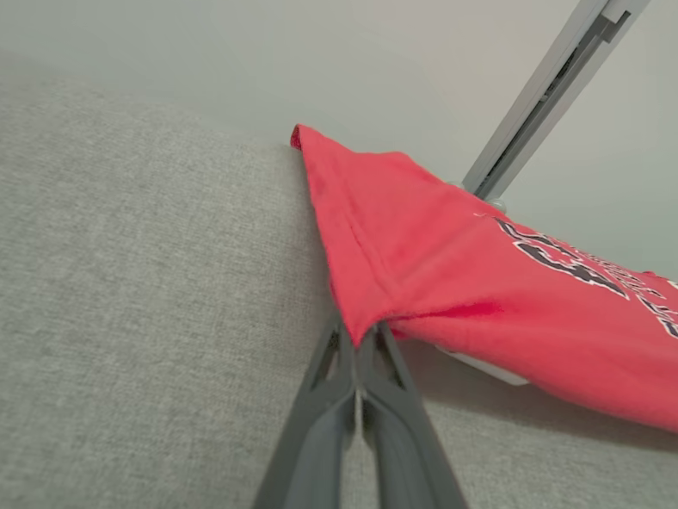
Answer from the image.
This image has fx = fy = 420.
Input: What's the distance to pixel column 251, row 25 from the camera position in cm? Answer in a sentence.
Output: From where the picture was taken, pixel column 251, row 25 is about 51.1 centimeters away.
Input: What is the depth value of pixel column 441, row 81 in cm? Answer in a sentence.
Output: Along the camera's viewing axis, pixel column 441, row 81 is 53.8 centimeters out.
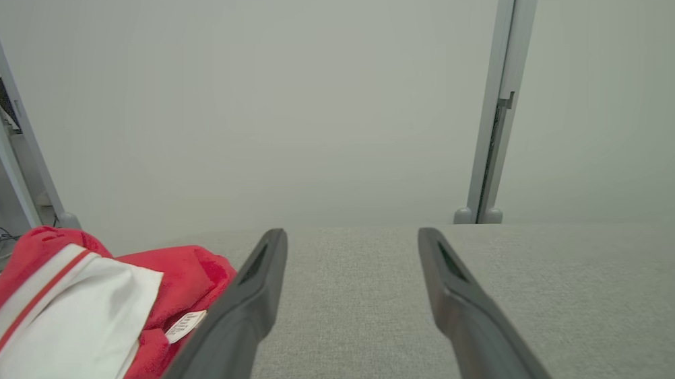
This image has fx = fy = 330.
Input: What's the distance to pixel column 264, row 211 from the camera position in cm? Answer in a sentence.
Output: From where the picture was taken, pixel column 264, row 211 is about 80.5 centimeters away.
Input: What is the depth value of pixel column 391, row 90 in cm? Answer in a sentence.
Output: Along the camera's viewing axis, pixel column 391, row 90 is 68.5 centimeters out.
